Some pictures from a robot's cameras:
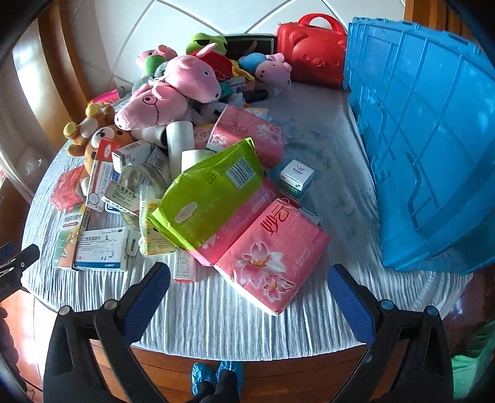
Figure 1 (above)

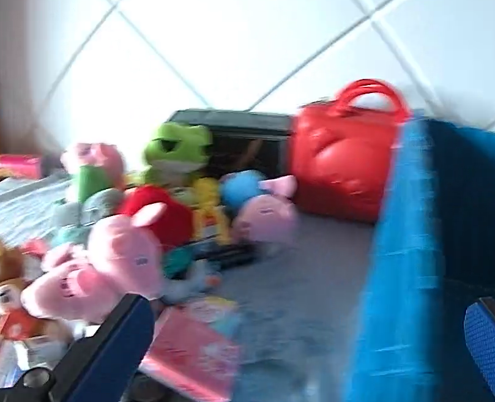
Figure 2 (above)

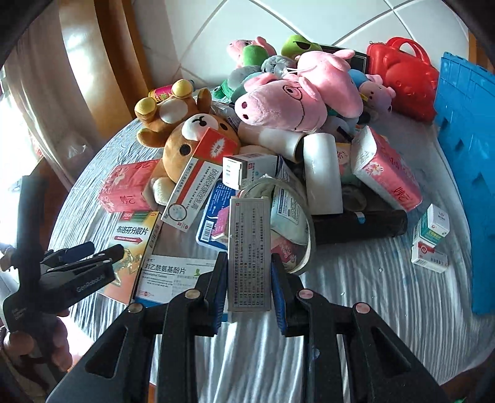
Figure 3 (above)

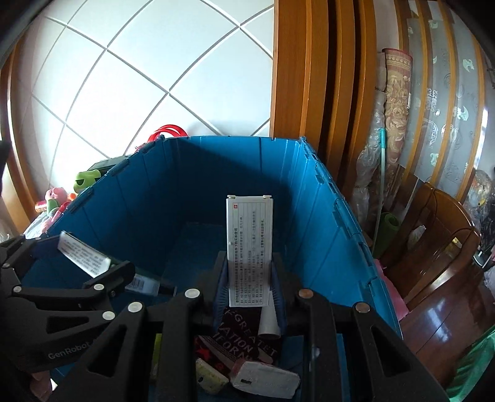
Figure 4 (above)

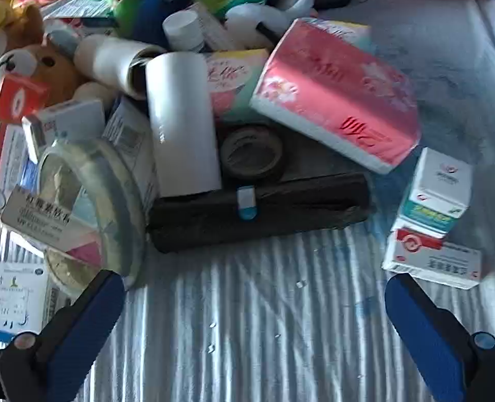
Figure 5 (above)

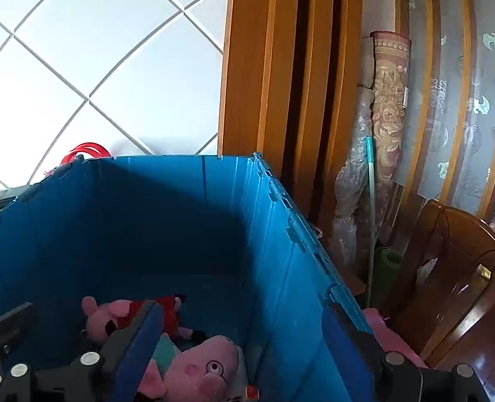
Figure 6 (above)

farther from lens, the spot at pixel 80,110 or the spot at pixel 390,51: spot at pixel 390,51
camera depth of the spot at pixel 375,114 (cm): 99
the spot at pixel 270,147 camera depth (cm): 85
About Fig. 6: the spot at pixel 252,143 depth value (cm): 86
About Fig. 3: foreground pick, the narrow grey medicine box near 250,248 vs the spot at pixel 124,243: narrow grey medicine box near 250,248
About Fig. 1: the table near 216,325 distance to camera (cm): 20
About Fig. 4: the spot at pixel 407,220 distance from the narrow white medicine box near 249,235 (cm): 100
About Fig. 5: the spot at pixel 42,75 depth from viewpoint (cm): 22
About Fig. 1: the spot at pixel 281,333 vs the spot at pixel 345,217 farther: spot at pixel 345,217
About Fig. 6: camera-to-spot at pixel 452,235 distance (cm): 69
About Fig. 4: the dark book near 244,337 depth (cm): 30
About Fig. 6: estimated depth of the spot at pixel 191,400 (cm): 25
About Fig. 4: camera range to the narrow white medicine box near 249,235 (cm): 12
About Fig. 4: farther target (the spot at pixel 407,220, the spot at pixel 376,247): spot at pixel 376,247
